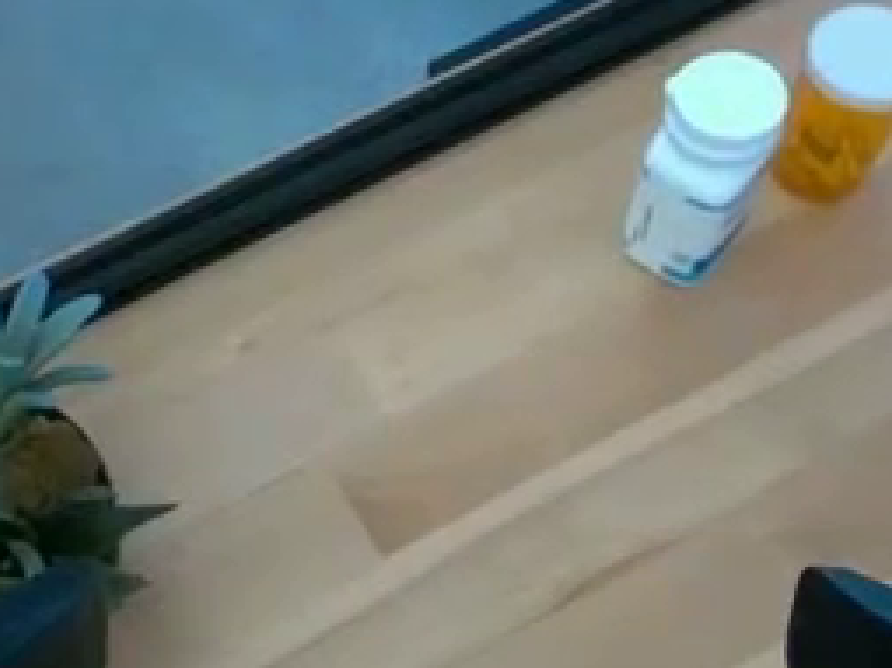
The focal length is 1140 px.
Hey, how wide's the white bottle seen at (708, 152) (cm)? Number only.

3.9

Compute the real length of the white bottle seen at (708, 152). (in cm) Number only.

8.8

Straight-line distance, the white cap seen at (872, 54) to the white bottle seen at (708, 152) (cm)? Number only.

8.4

